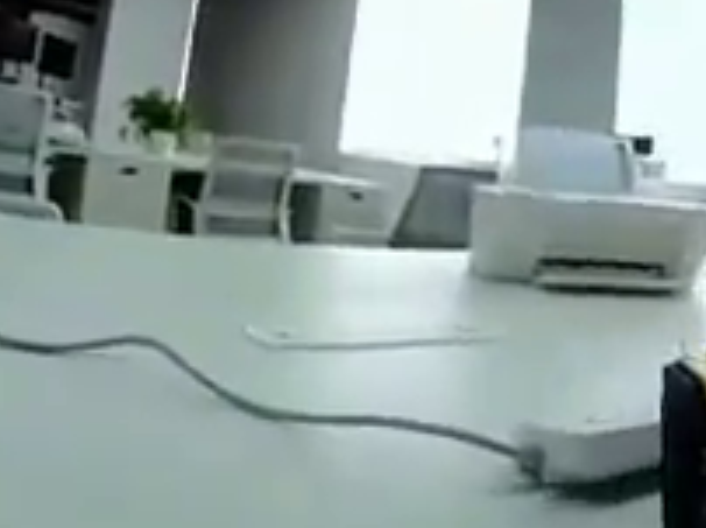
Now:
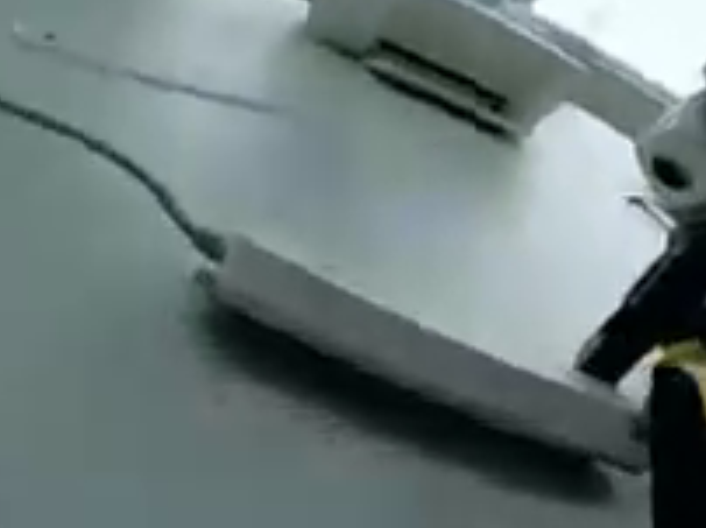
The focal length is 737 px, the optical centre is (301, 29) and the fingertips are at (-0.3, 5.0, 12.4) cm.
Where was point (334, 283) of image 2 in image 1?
[607, 430]
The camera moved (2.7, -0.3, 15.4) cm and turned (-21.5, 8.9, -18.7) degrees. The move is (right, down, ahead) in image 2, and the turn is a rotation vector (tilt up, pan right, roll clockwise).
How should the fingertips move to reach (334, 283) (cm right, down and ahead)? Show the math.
Same point in image 1: (607, 430)
Lens distortion: too large to triangulate
Depth ~ 28.4 cm
Right of the camera ~ 1.3 cm
Down from the camera ~ 10.2 cm
Offset = (right, down, depth) - fingertips = (1.3, 10.2, 28.4) - (-0.3, 5.0, 12.4) = (1.6, 5.2, 16.0) cm
Is that point where the fingertips would close? no
